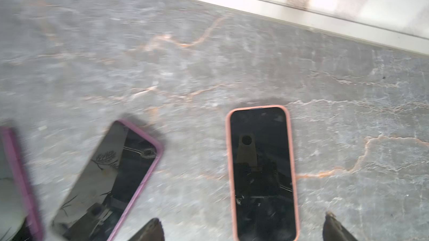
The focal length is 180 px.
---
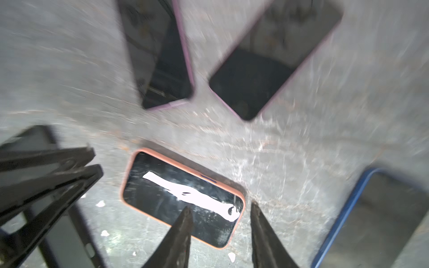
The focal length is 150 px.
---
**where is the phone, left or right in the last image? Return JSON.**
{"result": "right"}

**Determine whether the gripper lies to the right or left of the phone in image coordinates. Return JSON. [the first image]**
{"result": "right"}

